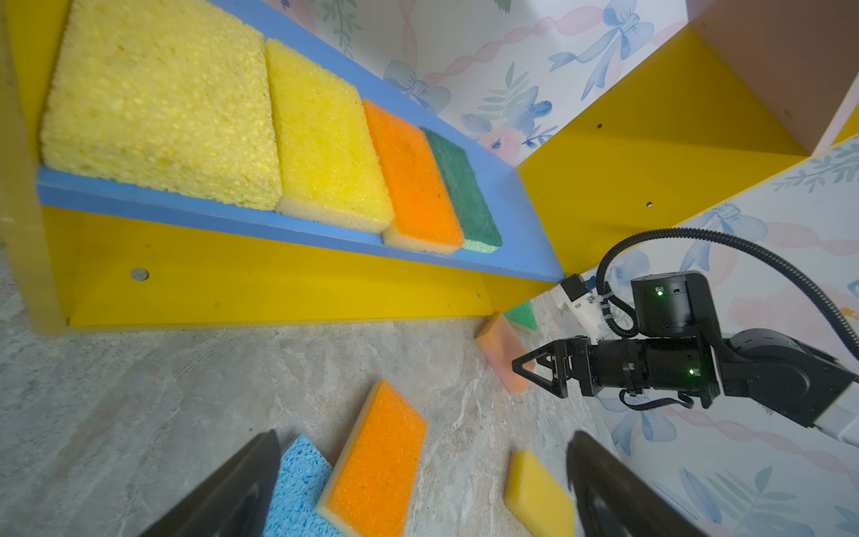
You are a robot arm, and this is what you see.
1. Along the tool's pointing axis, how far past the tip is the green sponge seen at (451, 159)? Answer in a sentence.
In the gripper's forward direction, the gap from the tips to the green sponge seen at (451, 159) measures 25.5cm.
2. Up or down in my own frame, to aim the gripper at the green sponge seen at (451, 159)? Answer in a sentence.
In the gripper's frame, pointing straight at the green sponge seen at (451, 159) requires the gripper to move up.
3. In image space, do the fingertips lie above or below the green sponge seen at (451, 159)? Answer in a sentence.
The fingertips appear below the green sponge seen at (451, 159) in the shot.
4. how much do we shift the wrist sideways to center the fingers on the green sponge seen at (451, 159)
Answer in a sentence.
Measured left/right from the fingertips, the green sponge seen at (451, 159) sits 3.3cm right.
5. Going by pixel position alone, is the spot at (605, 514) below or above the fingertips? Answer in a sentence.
In the shot, the spot at (605, 514) is below the fingertips.
